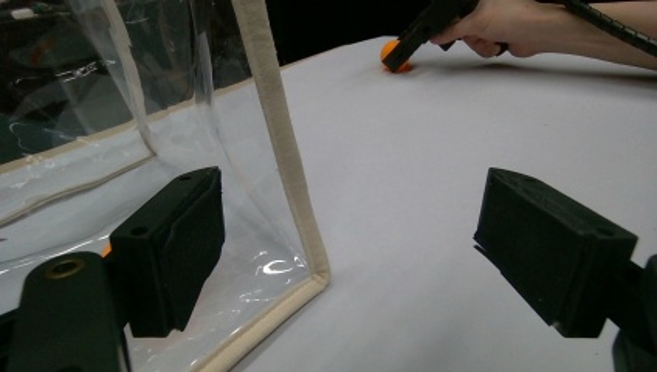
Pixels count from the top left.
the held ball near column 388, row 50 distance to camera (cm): 45
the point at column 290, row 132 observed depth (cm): 14
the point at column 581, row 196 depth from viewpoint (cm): 22
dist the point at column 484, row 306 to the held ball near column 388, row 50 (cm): 38
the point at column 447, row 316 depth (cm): 16
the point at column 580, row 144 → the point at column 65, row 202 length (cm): 43
